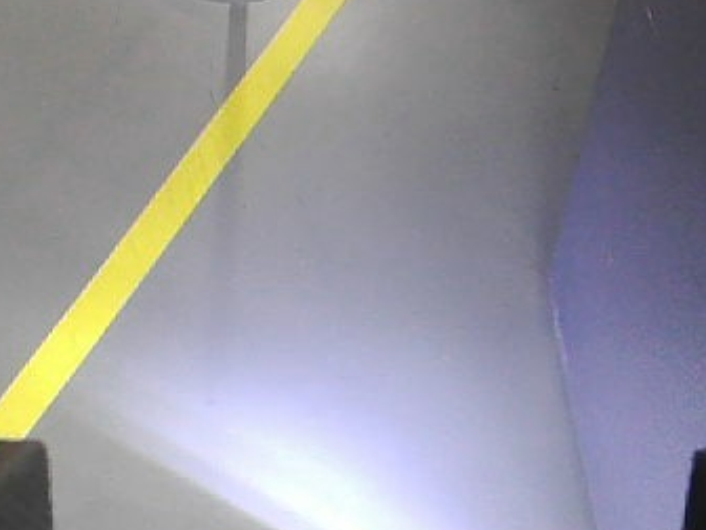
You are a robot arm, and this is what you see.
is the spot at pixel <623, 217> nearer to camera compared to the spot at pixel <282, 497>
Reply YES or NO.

YES

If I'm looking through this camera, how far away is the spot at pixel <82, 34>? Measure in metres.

Roughly 1.46 metres

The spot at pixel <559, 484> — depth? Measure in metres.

Roughly 1.10 metres

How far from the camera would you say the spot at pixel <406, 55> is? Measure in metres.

Roughly 1.39 metres

